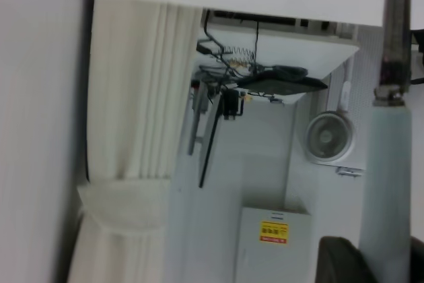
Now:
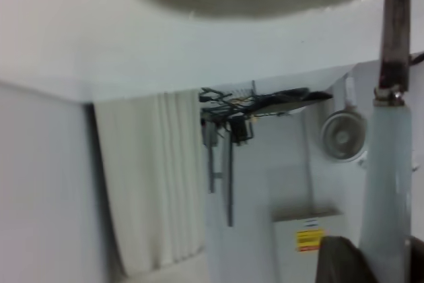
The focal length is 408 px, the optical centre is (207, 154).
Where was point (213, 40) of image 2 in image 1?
out of view
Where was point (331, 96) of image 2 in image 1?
[326, 87]
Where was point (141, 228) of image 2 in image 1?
[114, 135]
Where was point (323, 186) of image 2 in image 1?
[297, 183]
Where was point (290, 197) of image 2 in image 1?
[263, 187]
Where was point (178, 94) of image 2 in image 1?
[180, 10]
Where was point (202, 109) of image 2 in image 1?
[199, 67]
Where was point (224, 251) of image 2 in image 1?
[187, 224]
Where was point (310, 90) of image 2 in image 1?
[308, 74]
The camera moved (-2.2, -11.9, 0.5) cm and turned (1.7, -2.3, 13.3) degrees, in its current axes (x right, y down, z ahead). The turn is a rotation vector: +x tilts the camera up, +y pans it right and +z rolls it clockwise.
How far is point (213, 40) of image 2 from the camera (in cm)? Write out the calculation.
Match in image 1: out of view, so can't triangulate
Depth by eye ≈ 46.6 cm
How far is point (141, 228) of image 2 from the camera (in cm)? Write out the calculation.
Match in image 1: (114, 135)
Lens distortion: small
Without the rotation = (114, 135) rotated by (-1.7, 2.3, -13.3) degrees = (130, 167)
Shift in y = 167 - 228 = -61 px
Pixels from centre = 167 - 154 = 13 px
Depth = (focal length · move down - pixels from centre · move ahead) / shift = (408 · (-11.9) - 13 · 0.5) / (-61) = (-4855.2 - 6.5) / (-61) = -4861.7 / (-61) = 79.7 cm
